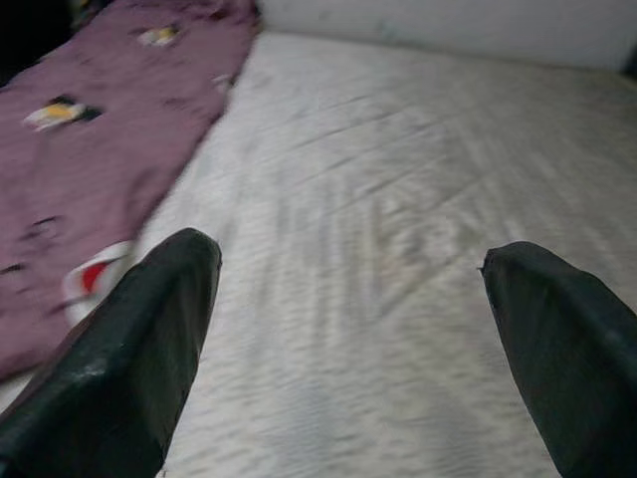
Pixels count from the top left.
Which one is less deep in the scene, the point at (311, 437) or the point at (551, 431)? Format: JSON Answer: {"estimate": "point at (551, 431)"}
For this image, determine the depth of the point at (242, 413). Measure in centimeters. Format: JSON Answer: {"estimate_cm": 42.8}
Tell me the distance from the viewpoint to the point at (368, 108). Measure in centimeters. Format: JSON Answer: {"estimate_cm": 99.0}
